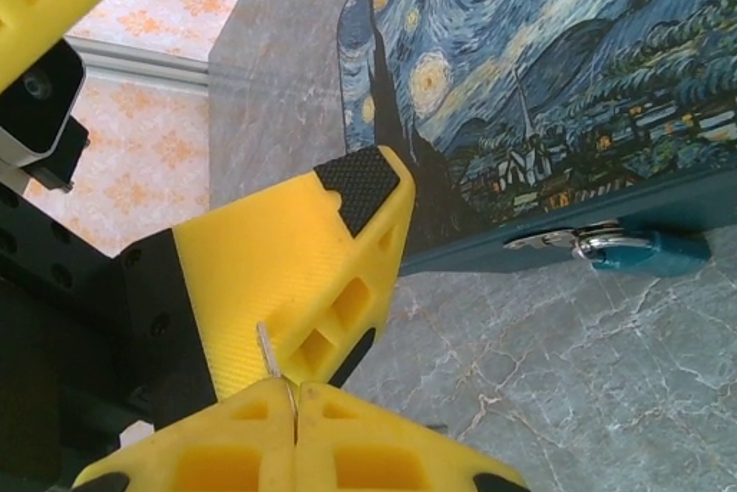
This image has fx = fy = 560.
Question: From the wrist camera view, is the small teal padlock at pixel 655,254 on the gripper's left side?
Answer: Nope.

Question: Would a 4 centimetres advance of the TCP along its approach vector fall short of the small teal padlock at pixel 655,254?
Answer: Yep.

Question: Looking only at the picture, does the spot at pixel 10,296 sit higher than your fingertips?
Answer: Yep.

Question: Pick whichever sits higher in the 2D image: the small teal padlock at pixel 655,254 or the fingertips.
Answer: The small teal padlock at pixel 655,254.

